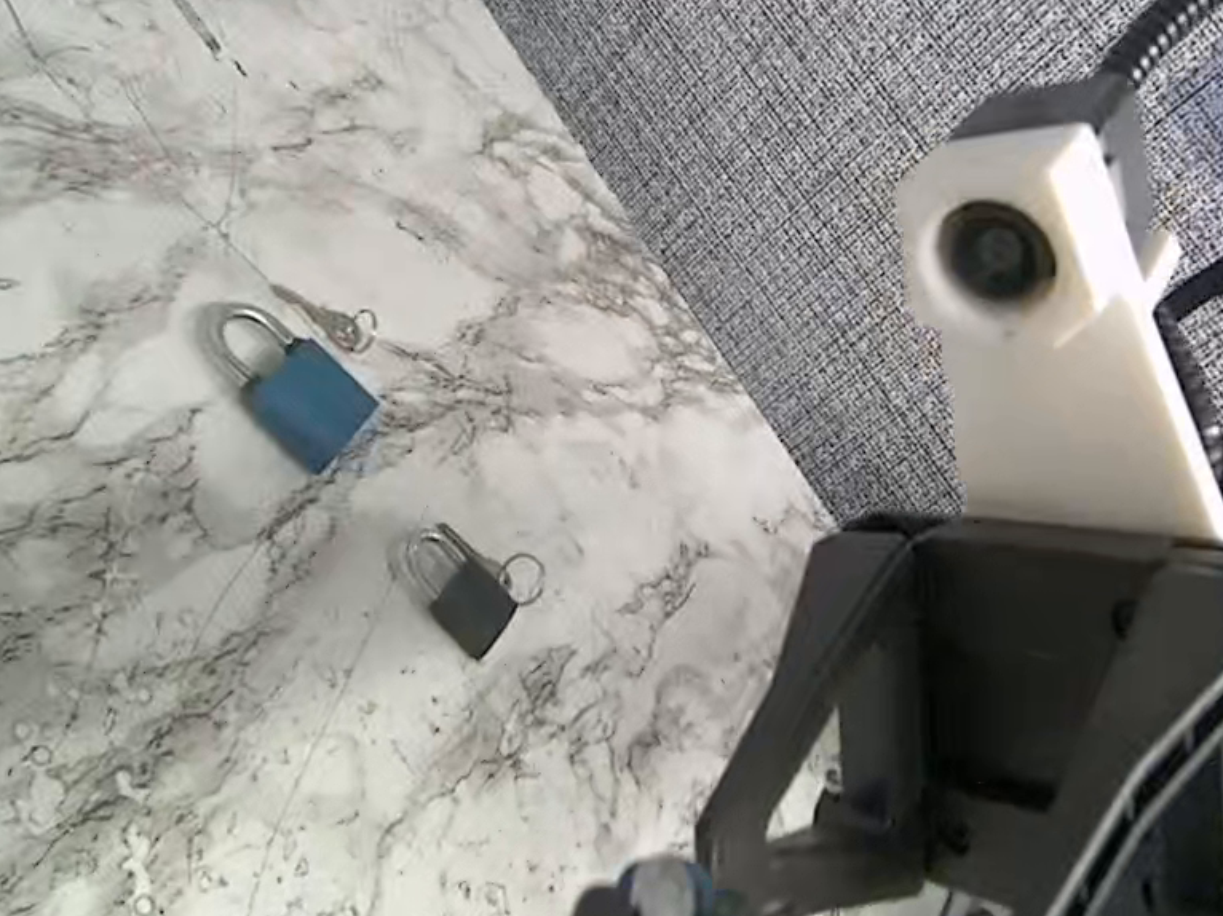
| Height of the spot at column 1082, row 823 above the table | 24.5cm |
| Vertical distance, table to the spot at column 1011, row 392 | 25.4cm |
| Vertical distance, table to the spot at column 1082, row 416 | 26.2cm |
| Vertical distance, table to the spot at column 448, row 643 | 0.0cm |
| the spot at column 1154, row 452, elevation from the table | 26.9cm |
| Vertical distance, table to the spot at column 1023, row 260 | 27.2cm |
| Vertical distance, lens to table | 30.6cm |
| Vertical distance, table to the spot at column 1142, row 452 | 26.7cm |
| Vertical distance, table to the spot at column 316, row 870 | 0.0cm |
